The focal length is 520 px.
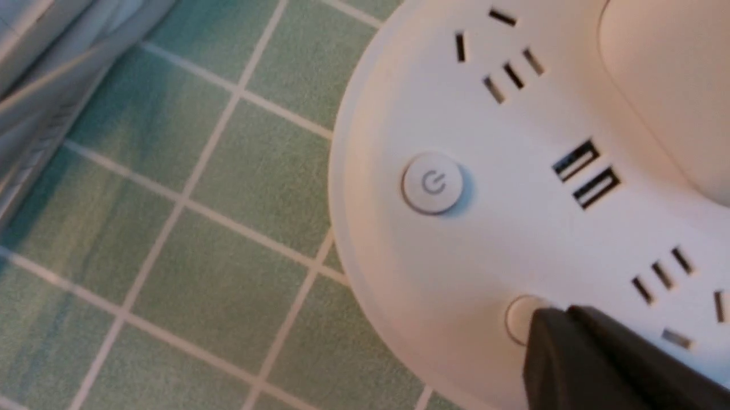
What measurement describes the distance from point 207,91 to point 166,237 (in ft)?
0.159

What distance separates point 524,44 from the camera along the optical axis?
0.448ft

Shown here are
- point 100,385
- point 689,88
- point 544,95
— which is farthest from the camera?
point 100,385

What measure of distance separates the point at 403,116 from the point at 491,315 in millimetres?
56

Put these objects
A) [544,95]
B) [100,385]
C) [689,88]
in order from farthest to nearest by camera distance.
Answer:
[100,385] → [544,95] → [689,88]

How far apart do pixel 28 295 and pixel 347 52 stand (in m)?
0.126

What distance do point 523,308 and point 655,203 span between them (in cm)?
4.4

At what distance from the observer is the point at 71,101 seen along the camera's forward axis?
6.23 inches

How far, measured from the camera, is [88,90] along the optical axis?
16.4 centimetres

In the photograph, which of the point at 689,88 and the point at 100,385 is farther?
the point at 100,385

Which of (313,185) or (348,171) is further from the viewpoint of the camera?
(313,185)

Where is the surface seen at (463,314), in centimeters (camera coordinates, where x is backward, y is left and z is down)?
(-13.1, -2.5, 2.6)

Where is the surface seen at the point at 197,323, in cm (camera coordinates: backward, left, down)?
(-16.0, 5.2, 3.5)

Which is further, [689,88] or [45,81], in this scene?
[45,81]

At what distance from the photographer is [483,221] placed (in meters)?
0.132

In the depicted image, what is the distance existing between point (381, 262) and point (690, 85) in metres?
0.080

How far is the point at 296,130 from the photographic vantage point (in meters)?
0.165

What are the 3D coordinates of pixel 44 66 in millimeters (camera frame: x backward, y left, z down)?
(-151, 93, -42)

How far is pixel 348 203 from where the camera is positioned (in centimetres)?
13.6

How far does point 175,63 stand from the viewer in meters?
0.167

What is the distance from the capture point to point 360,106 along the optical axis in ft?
0.450

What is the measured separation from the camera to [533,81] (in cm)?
13.5

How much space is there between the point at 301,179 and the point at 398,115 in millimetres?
44
